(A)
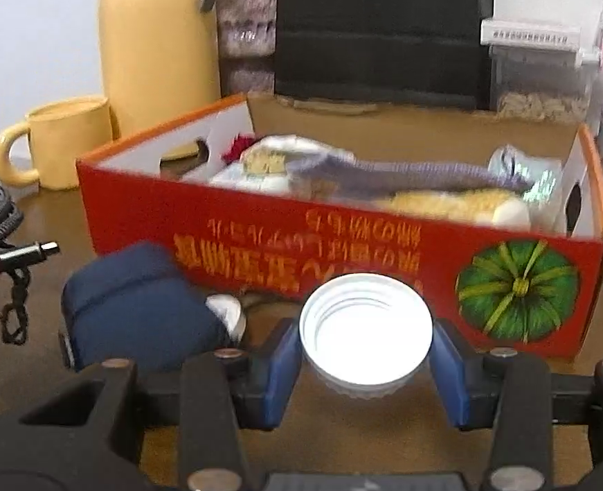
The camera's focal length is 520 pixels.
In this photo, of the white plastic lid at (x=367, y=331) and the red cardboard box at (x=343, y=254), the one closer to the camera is the white plastic lid.
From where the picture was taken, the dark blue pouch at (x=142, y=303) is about 241 millimetres away.
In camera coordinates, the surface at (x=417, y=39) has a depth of 532 millimetres.
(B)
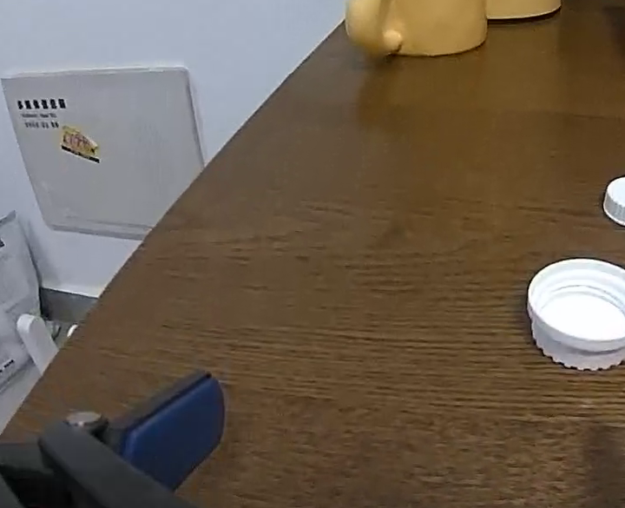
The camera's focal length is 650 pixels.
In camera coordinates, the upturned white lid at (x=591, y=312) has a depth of 194 millimetres.
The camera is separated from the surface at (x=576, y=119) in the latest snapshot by 345 millimetres.
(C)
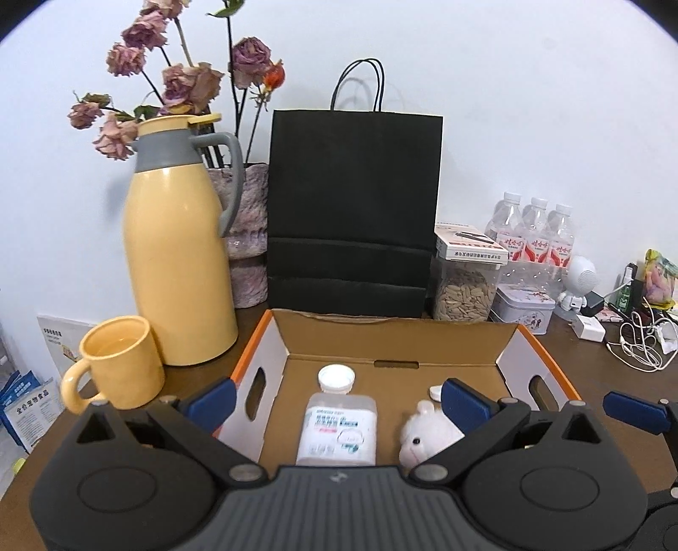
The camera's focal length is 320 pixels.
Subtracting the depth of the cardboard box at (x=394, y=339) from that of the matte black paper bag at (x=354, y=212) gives 63 millimetres.
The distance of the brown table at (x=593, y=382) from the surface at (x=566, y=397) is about 199 millimetres.
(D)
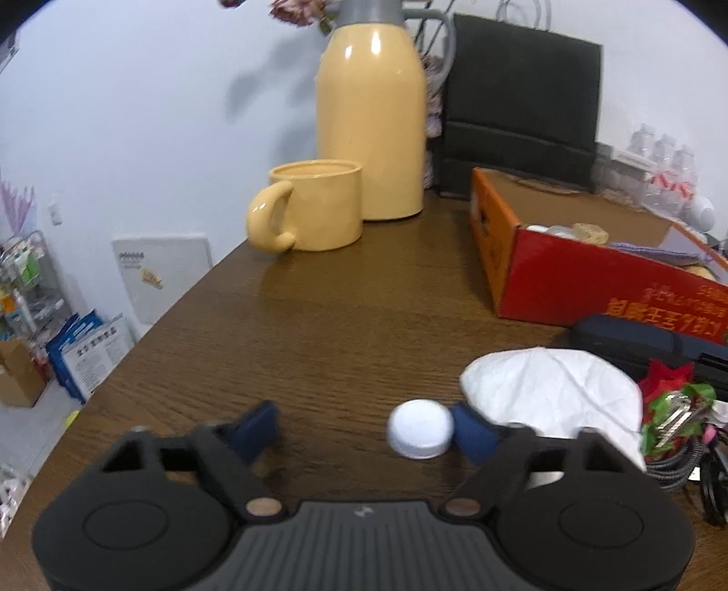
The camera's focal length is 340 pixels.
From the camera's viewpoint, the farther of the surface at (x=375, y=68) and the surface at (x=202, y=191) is the surface at (x=202, y=191).
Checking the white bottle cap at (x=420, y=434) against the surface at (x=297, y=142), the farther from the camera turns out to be the surface at (x=297, y=142).
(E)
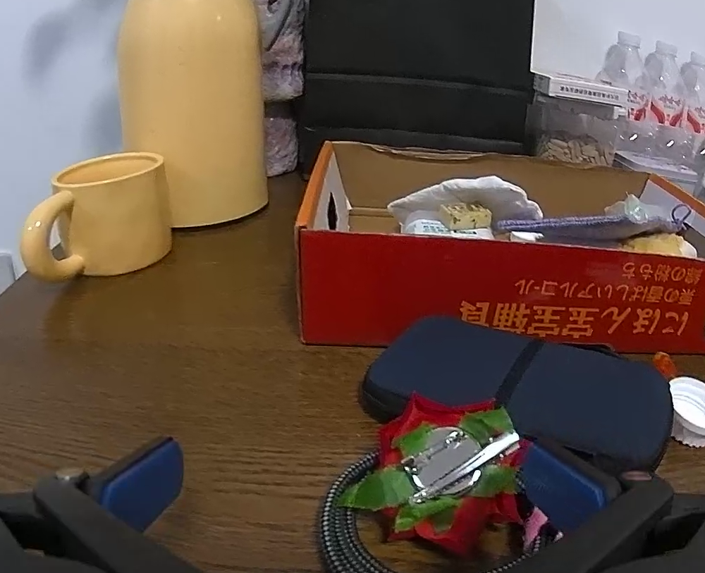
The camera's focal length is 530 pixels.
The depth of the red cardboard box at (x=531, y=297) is 284 millimetres.
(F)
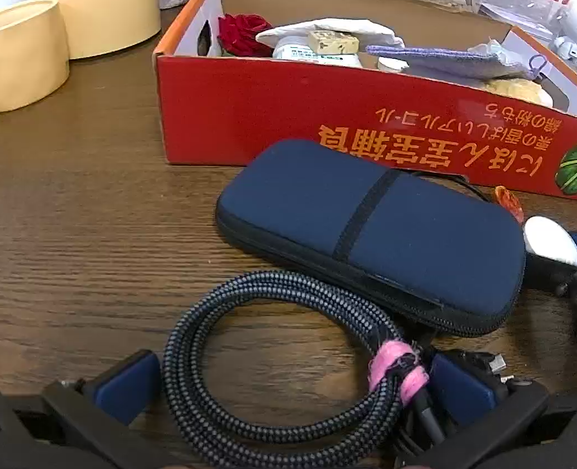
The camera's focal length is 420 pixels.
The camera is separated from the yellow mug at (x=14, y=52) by 257 millimetres.
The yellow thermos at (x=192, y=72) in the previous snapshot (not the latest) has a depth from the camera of 413 millimetres.
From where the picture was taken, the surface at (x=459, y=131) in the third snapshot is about 479 millimetres away.
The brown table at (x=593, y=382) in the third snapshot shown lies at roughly 362 millimetres from the camera.
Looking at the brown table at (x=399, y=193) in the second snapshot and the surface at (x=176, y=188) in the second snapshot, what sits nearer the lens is the brown table at (x=399, y=193) in the second snapshot.
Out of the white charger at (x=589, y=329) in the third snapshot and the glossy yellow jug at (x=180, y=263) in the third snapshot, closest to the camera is the glossy yellow jug.
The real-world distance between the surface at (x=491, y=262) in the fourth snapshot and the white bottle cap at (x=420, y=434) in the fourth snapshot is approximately 183 millimetres.
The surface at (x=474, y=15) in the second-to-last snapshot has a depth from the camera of 527 millimetres.
